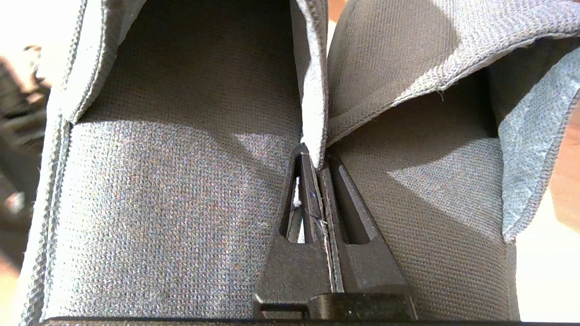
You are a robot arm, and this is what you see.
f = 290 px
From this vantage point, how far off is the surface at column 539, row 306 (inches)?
17.6 inches

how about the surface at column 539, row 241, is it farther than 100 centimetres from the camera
no

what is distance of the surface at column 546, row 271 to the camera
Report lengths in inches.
17.6 inches

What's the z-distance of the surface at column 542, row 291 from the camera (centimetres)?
44.7 centimetres

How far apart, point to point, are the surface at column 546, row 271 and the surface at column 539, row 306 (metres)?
0.054 metres

